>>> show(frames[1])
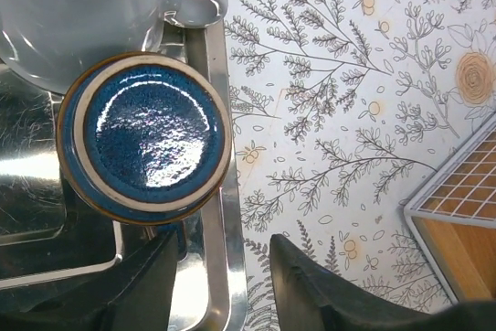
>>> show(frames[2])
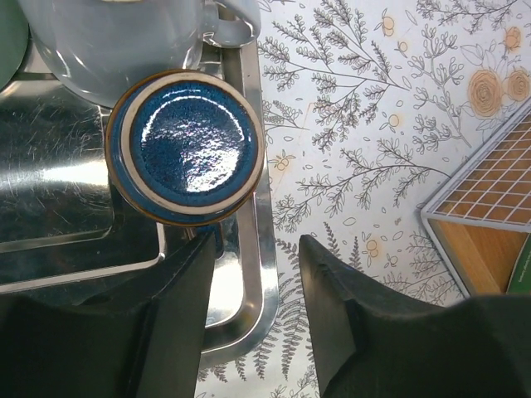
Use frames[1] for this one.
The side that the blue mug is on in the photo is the left.
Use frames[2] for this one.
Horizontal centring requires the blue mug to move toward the right.
